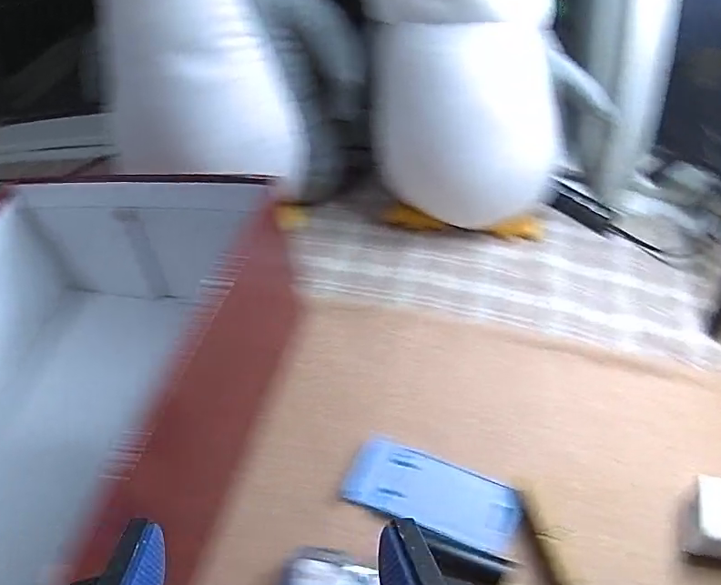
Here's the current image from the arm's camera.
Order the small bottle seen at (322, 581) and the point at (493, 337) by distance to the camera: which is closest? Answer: I'd say the small bottle seen at (322, 581).
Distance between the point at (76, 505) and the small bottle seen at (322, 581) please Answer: approx 5.6in
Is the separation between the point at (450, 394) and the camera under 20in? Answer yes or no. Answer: Yes
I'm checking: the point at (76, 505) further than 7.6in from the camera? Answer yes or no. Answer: Yes
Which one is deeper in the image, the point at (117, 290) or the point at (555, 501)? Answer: The point at (117, 290) is the more distant one.
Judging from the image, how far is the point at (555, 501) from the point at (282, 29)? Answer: ~12.5in
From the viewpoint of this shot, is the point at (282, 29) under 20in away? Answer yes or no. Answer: Yes
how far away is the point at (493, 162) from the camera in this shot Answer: That's 13.3in.
